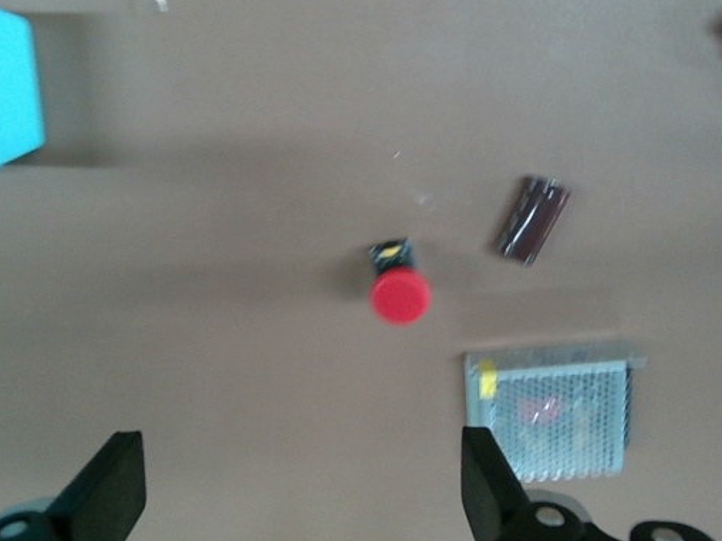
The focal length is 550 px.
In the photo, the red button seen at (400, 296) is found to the right of the gripper.
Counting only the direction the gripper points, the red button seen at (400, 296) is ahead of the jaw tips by 199 millimetres.
